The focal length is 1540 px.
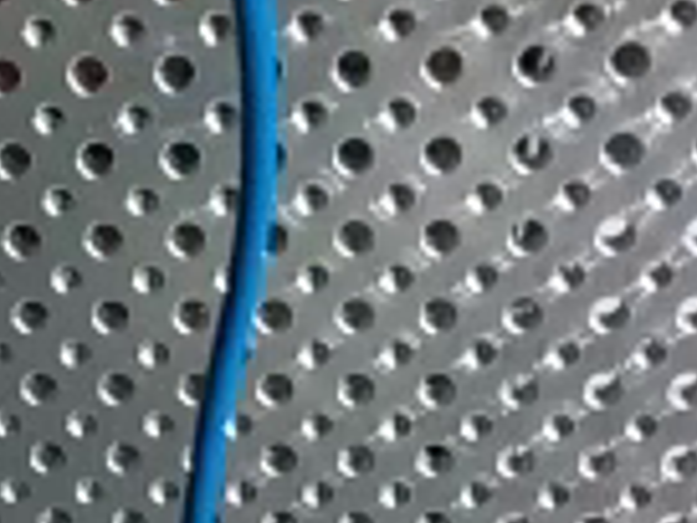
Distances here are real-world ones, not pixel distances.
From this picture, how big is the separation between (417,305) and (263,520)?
7.3cm

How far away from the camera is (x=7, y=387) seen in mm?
384

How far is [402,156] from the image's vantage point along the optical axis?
1.177ft

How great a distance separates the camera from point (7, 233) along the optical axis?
0.369 m

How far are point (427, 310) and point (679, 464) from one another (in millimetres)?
75

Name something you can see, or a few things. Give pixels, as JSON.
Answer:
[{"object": "blue cable", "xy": [258, 182]}]

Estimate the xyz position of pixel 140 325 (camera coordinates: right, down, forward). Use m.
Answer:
(-0.051, 0.016, 0.377)

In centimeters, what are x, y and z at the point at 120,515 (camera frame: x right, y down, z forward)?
(-6.0, 6.7, 39.9)

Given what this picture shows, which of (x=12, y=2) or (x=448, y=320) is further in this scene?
(x=448, y=320)

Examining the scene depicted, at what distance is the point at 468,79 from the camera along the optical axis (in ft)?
1.154

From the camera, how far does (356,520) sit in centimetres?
40.0

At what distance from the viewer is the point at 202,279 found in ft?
1.217

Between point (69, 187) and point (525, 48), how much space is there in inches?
4.29

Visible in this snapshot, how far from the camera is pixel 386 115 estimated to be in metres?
0.356

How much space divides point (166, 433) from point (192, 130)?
0.080 metres

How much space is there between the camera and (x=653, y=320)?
373 millimetres
